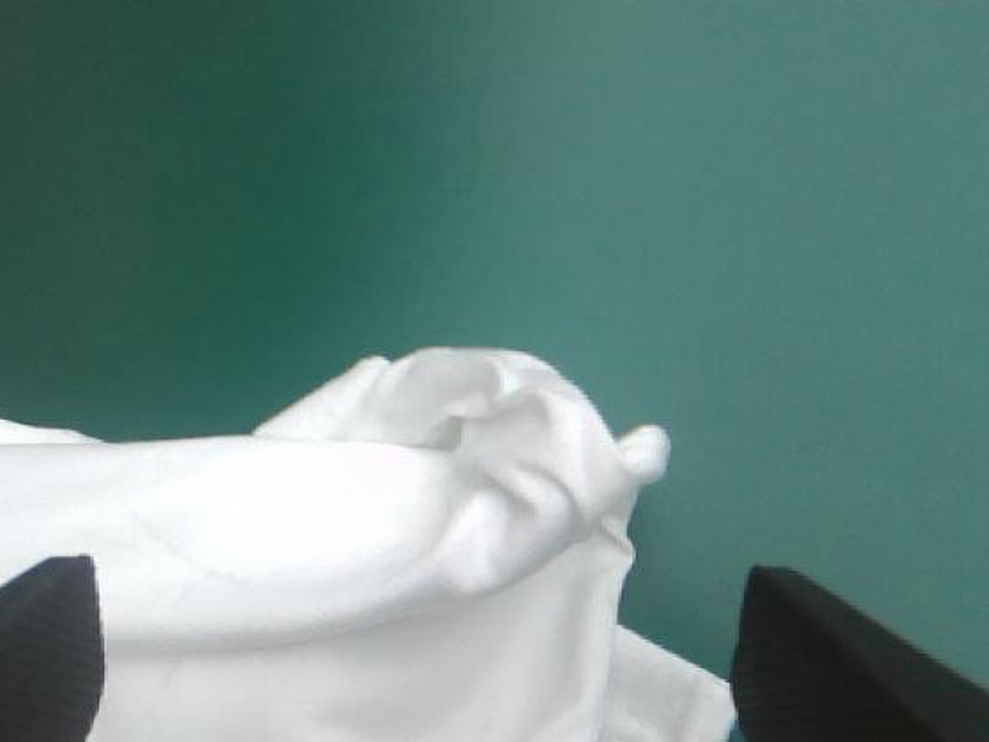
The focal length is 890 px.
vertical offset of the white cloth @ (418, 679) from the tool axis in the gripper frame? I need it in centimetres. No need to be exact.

down 7

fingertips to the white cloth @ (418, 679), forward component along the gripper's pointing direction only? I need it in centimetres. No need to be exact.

7

